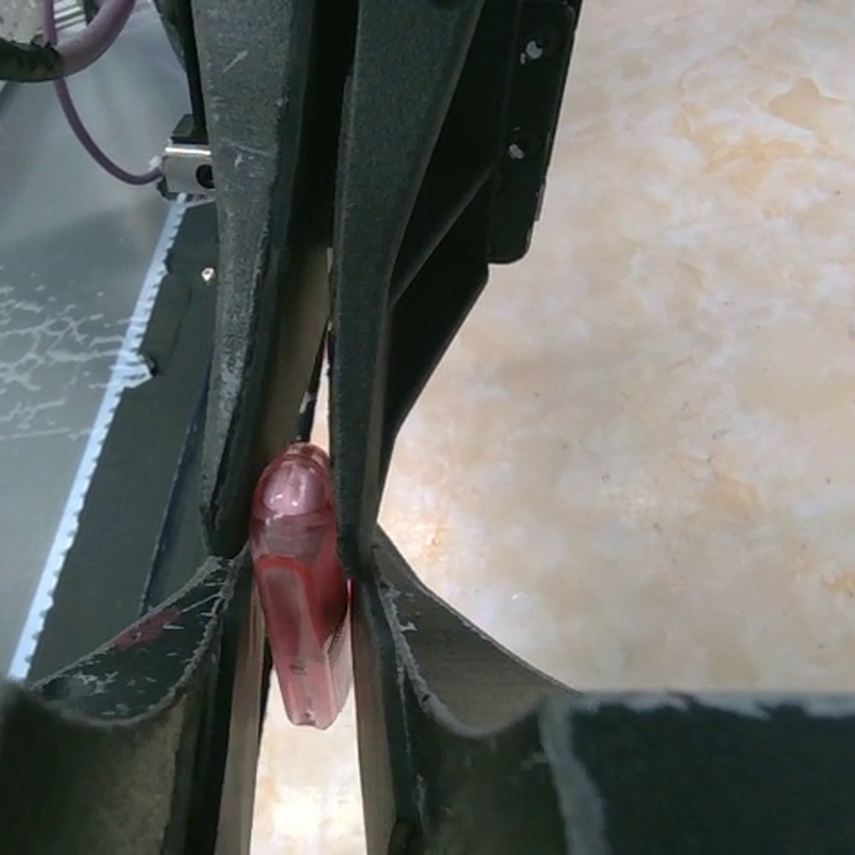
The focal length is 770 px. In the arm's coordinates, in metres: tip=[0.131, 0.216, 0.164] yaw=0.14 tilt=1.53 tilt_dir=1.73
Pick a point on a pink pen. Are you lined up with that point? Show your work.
Pink pen: at (294, 560)
Going straight down, the gripper lands at: (466, 752)
Offset right in the image ≈ 0.011 m, ignoring height (the point only appears left of the landing spot because of the viewpoint)
Offset up in the image ≈ -0.023 m, ignoring height (the point only appears above the landing spot because of the viewpoint)
Image right, in the arm's axes = (cos(yaw), sin(yaw)) = (cos(0.14), sin(0.14)) = (0.990, 0.140)
Image up, in the arm's axes = (-sin(yaw), cos(yaw)) = (-0.140, 0.990)
Move = offset right × image right + offset up × image up = 0.011 × (0.990, 0.140) + (-0.023) × (-0.140, 0.990) = (0.014, -0.021) m
Target = tip + move = (0.131, 0.216) + (0.014, -0.021) = (0.145, 0.195) m
Distance to move = √(0.014² + (-0.021)²) = 0.025 m
Lined up (within 0.02 m)? 0.025 ≥ 0.02, so no
